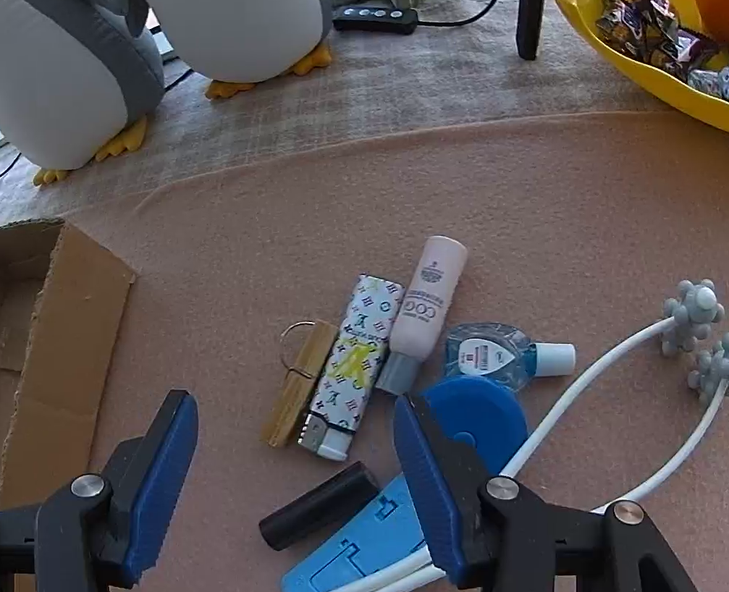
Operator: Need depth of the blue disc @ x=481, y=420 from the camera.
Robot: 15.6 cm
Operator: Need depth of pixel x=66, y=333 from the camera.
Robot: 19.8 cm
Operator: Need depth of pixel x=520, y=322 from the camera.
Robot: 19.0 cm
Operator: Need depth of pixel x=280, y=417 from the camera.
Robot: 18.5 cm
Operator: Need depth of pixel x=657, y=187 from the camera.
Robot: 19.5 cm
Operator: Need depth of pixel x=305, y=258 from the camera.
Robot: 23.2 cm
